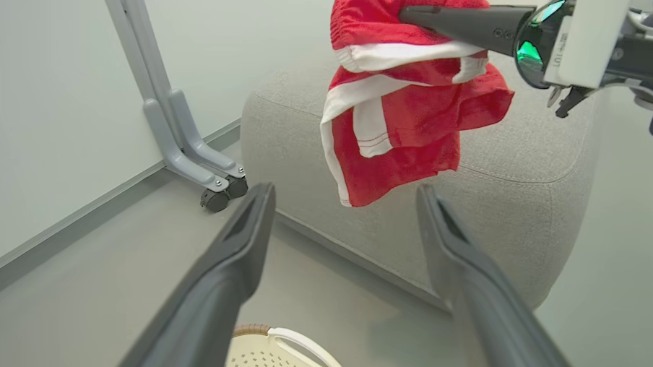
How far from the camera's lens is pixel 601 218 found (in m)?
0.78

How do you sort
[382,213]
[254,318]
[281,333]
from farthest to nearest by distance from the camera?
[254,318] > [382,213] > [281,333]

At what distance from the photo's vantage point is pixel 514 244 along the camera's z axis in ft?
1.39

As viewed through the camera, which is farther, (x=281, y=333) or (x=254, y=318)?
(x=254, y=318)

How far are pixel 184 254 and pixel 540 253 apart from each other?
2.157 ft

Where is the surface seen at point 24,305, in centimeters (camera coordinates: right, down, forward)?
(-57.9, 23.6, 67.5)

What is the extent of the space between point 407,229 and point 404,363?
24.1 centimetres

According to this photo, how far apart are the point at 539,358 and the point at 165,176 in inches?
40.36

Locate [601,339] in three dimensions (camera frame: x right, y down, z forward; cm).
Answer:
(46.5, 26.5, 57.5)

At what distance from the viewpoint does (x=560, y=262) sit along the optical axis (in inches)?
17.74

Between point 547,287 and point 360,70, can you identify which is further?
point 547,287

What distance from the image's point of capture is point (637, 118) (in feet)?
3.59

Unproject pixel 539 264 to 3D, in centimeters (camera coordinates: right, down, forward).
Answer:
(26.6, 10.1, 43.3)

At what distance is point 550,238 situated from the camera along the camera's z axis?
0.42 m

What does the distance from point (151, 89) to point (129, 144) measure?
0.14 metres

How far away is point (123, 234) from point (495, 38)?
2.801ft

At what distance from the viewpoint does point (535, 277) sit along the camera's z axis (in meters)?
0.44

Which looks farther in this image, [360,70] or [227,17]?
[227,17]

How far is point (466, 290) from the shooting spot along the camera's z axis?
2.80 inches

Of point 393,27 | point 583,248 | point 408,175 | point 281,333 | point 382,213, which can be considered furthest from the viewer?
point 583,248

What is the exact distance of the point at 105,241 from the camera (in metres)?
0.80

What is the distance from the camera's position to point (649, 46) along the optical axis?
15.7cm

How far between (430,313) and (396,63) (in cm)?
53.9
